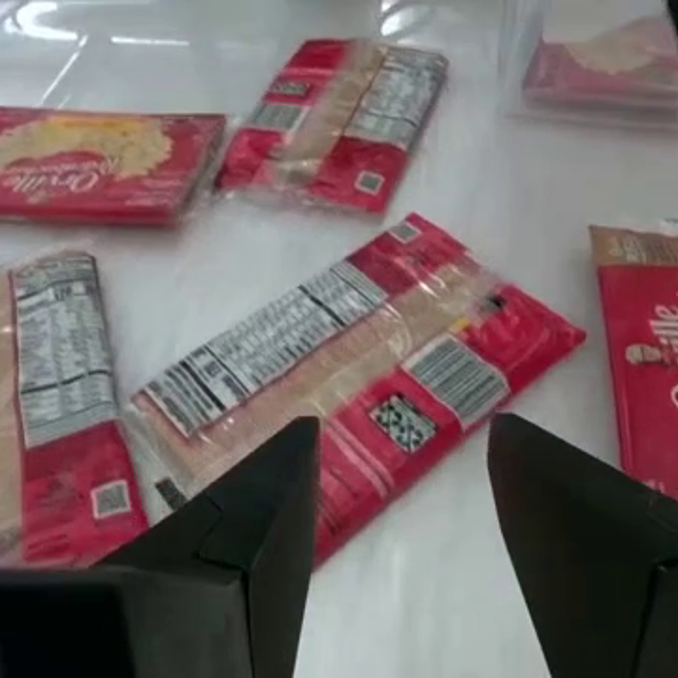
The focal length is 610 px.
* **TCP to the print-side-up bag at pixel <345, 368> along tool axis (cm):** 13.1
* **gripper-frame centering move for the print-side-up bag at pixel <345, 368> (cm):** left: 1.2, then down: 3.7
